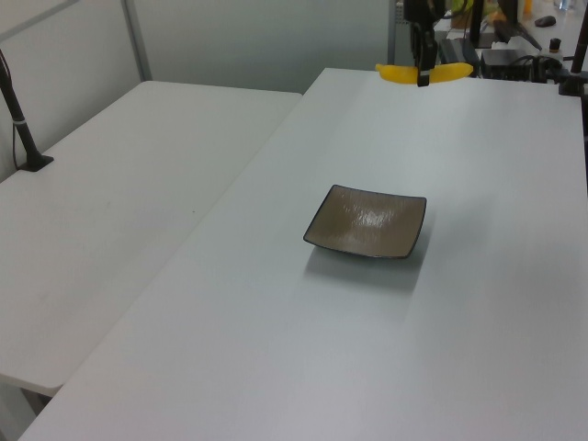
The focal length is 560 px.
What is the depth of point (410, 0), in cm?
100.1
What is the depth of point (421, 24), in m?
1.014
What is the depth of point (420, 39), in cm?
103.8
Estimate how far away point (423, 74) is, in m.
1.081
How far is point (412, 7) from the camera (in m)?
1.006
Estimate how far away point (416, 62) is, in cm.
111.7
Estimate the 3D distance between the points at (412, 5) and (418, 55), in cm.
9.6
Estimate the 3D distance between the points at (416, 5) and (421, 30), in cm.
4.8
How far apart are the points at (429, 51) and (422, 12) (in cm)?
7.0
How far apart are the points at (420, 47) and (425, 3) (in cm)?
8.6
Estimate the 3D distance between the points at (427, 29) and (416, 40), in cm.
3.4
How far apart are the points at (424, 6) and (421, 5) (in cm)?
0.6
